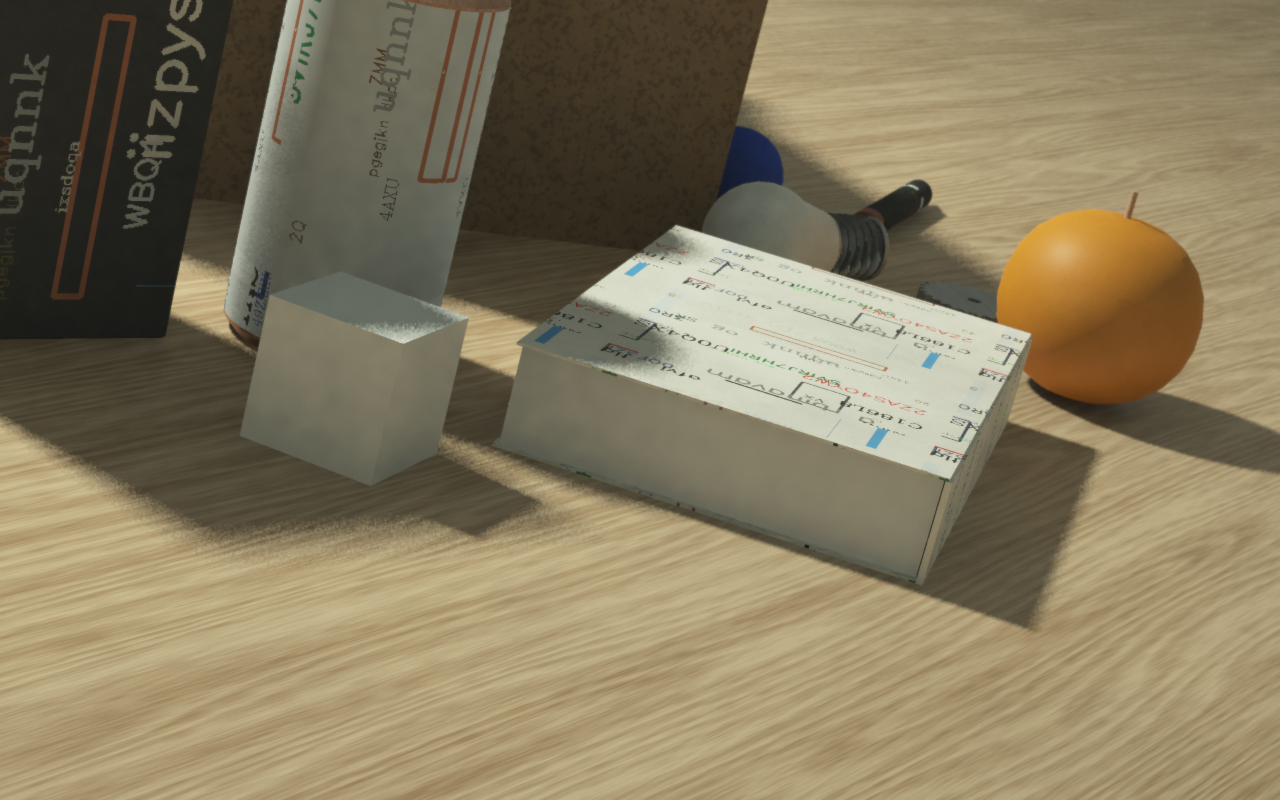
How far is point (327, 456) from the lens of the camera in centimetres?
76.1

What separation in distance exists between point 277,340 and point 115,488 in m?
0.072

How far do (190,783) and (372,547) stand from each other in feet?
0.506

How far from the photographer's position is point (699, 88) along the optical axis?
3.469 ft

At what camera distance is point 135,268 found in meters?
0.816

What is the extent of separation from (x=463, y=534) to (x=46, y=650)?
155 mm

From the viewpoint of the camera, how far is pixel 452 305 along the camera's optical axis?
94.1 cm

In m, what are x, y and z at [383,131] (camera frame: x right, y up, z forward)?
(-0.076, 0.079, 0.816)

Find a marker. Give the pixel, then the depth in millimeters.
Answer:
[900,203], 1215 millimeters

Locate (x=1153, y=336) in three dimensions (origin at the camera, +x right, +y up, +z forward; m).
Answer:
(0.183, 0.023, 0.986)

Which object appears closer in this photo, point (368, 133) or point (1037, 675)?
point (1037, 675)

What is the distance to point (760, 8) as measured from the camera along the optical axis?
1055mm

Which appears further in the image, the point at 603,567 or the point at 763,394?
the point at 763,394

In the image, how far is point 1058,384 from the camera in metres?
1.004

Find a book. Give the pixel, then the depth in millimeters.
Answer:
(771, 398), 813 millimeters

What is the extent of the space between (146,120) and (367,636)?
21.0 cm

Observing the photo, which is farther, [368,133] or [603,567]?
[368,133]

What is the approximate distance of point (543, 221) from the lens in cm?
105.1

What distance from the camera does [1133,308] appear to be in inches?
38.66
